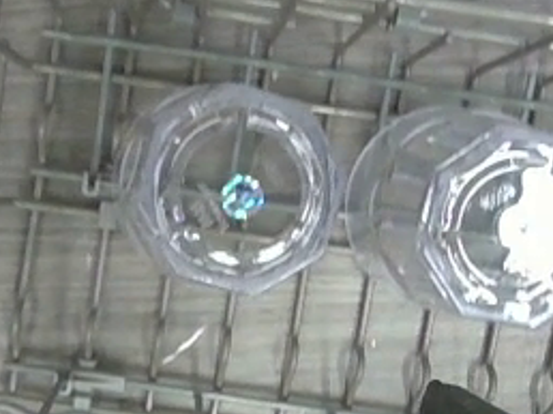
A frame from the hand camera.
Pixel (61, 74) sits 35.5 centimetres from the camera.
Pixel (172, 376) sits 36.2 centimetres from the camera.
Pixel (232, 67) sits 36.1 centimetres from the camera.
Pixel (386, 52) sits 36.7 centimetres from the camera.
Pixel (56, 226) sits 35.6 centimetres from the camera.
